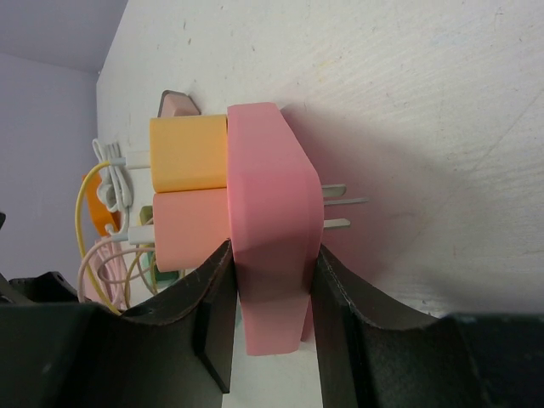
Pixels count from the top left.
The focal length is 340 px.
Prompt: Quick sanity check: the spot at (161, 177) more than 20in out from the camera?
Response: No.

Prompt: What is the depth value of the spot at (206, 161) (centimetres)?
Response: 17.8cm.

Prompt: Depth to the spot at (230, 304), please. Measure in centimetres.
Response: 11.8cm.

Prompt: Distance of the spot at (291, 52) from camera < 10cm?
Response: No.

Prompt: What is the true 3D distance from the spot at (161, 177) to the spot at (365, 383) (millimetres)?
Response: 145mm.

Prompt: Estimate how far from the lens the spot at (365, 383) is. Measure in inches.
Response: 2.5in.

